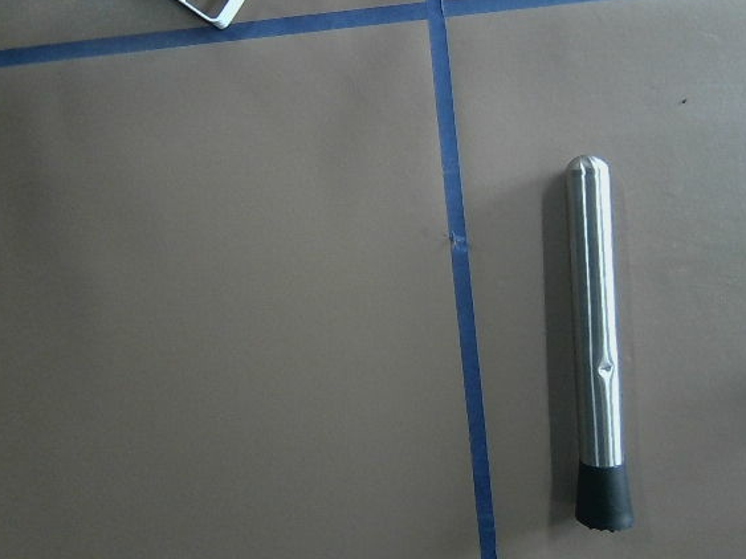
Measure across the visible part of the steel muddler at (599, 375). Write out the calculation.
Real span: about 20.7 cm
Opposite edges: (593, 156), (604, 529)
Span in pixels = sqrt((604 - 593)^2 + (529 - 156)^2) = 373 px
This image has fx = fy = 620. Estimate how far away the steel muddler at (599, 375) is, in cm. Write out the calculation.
Depth = focal length * real span / span in pixels = 620 * 20.7 / 373 = 34.4 cm
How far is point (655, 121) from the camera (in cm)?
35.4
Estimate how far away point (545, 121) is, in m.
0.355
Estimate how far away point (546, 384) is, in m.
0.363
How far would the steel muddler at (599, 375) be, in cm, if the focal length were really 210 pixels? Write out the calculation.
Depth = focal length * real span / span in pixels = 210 * 20.7 / 373 = 11.7 cm
